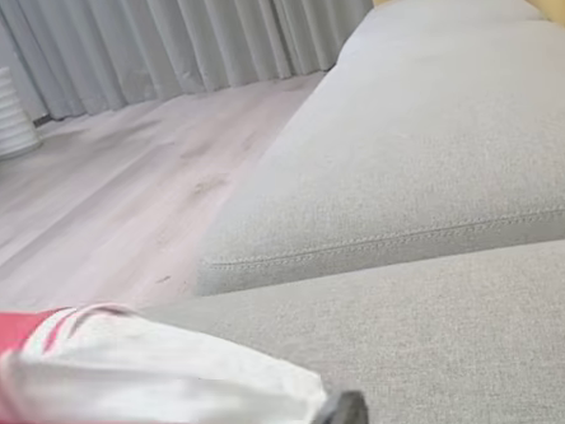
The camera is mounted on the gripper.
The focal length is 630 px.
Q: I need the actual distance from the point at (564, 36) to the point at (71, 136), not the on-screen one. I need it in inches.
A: Around 114.9 in.
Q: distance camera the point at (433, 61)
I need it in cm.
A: I'd say 111.2 cm.
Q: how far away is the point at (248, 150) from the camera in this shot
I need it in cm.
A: Looks like 251.3 cm.
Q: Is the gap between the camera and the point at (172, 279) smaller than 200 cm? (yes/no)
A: Yes
